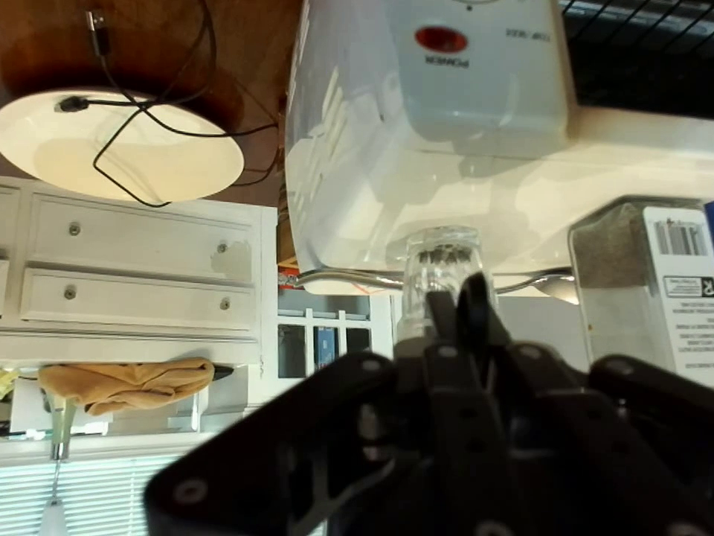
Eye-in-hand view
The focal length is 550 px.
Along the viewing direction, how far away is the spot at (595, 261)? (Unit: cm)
23.4 cm

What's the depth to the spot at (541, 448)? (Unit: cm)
10.4 cm

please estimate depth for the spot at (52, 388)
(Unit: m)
1.431 m

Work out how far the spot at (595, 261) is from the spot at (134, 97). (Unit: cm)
36.7 cm

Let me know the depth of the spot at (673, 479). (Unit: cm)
7.9 cm

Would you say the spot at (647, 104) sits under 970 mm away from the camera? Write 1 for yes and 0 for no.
1

